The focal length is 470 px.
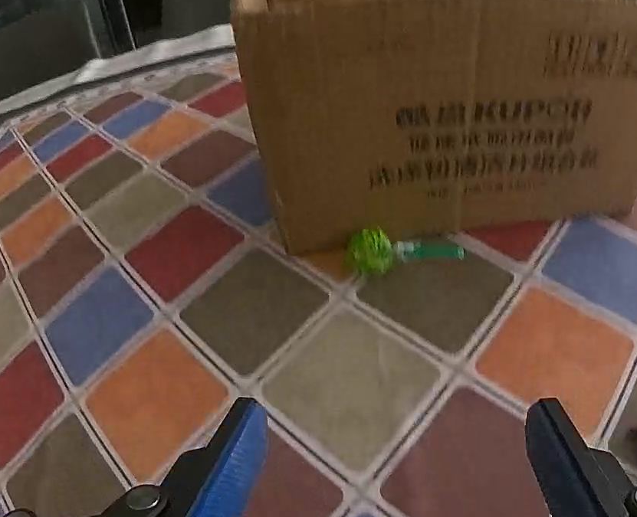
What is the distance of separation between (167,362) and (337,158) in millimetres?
139

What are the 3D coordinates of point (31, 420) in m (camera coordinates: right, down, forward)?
(-0.173, 0.090, 0.229)

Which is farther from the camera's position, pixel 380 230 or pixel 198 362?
pixel 380 230

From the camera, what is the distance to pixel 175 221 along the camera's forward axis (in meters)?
0.324

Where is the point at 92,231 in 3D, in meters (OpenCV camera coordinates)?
(-0.176, -0.022, 0.336)

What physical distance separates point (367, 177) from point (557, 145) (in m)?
0.102

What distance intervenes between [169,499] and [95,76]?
2.275ft

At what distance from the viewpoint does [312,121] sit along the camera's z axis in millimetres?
209

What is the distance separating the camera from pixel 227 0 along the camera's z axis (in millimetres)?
637

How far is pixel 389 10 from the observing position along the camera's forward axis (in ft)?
0.555

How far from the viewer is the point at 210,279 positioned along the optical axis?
0.915 feet

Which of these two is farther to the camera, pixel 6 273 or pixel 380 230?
pixel 6 273

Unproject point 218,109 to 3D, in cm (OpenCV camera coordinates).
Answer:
(-10.0, -14.4, 43.6)

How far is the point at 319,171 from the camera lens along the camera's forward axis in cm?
23.0

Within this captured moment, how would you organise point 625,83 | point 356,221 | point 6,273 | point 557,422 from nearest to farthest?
point 557,422 < point 625,83 < point 356,221 < point 6,273

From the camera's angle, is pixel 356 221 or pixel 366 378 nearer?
pixel 366 378

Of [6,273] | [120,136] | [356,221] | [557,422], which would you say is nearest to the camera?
[557,422]

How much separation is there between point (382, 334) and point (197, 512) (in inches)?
6.61

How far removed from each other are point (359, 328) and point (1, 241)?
0.339 m

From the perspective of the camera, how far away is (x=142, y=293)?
281 mm

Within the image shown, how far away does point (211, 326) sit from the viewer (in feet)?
0.834

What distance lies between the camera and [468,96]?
0.654 feet

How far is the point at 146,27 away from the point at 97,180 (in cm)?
327.5
